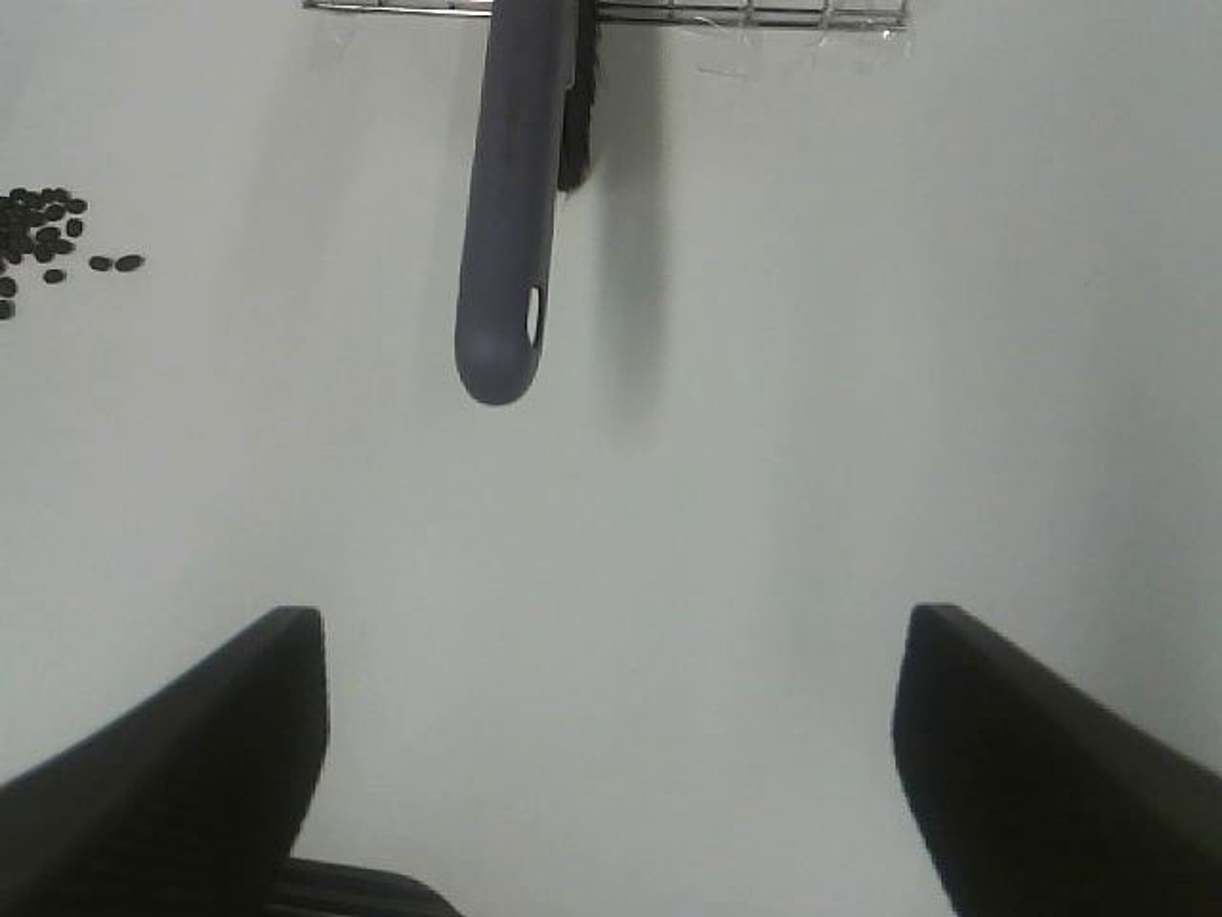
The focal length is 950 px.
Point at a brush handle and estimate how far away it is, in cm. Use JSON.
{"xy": [531, 37], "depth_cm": 33.9}
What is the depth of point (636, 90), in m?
0.47
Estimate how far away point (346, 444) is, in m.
0.45
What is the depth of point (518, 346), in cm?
31.5
